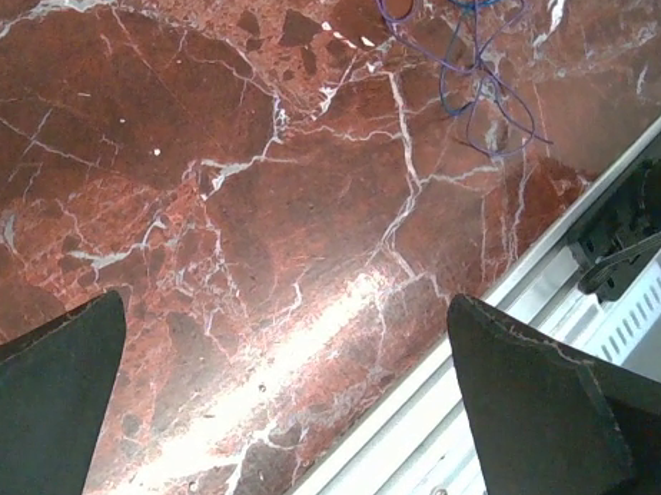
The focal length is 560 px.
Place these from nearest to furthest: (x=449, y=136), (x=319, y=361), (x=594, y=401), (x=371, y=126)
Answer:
(x=594, y=401) → (x=319, y=361) → (x=371, y=126) → (x=449, y=136)

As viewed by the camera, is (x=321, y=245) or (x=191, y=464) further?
(x=321, y=245)

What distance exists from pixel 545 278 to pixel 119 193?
31.6cm

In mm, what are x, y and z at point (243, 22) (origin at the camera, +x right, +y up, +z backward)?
(-53, 137, -332)

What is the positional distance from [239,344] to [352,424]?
9.2cm

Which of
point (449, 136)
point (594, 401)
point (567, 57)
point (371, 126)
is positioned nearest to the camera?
point (594, 401)

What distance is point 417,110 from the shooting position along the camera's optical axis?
38.9cm

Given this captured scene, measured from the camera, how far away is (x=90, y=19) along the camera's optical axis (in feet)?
0.95

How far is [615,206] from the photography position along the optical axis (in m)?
0.46

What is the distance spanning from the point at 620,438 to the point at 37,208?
27.8 centimetres

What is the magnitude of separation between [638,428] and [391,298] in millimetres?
302

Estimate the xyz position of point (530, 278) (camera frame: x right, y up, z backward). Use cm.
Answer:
(14.8, -2.3, -43.1)

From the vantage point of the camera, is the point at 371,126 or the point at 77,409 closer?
the point at 77,409

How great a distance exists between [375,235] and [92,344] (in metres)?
0.26

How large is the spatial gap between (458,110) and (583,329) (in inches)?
7.72

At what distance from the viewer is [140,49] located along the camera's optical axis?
303mm

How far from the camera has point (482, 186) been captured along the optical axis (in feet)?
1.35

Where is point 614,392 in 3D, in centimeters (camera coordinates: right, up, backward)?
(4.1, -2.1, -8.4)

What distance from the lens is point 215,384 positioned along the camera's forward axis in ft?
1.04

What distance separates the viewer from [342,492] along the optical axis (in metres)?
0.35

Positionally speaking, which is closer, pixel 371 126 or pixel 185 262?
pixel 185 262

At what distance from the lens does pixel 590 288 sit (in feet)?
1.46

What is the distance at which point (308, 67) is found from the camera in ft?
1.15
